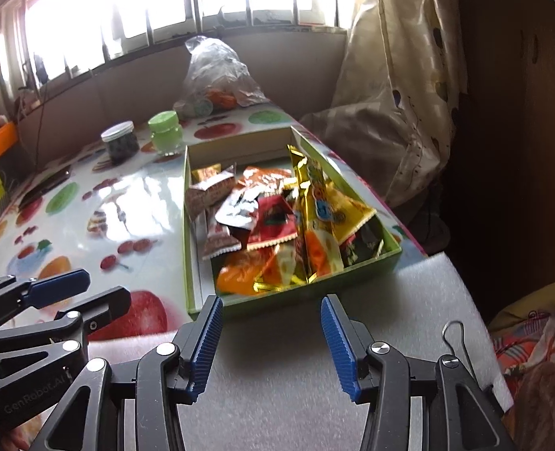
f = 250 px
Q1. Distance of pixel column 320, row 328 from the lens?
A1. 14.9 centimeters.

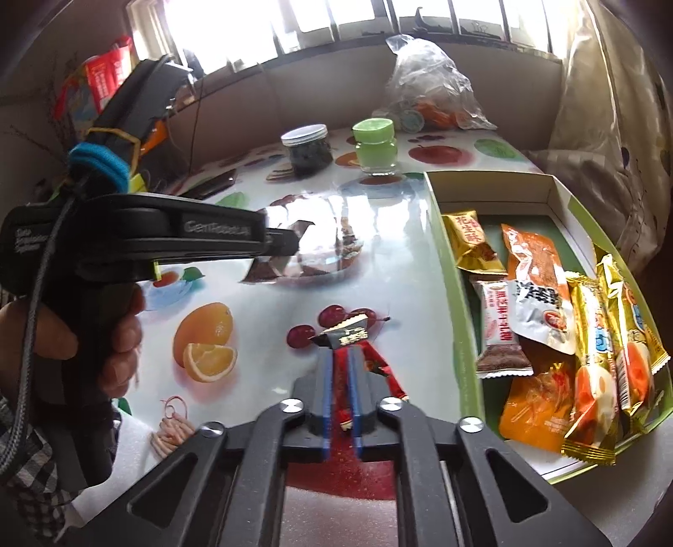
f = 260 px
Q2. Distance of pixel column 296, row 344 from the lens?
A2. 16.8 centimeters.

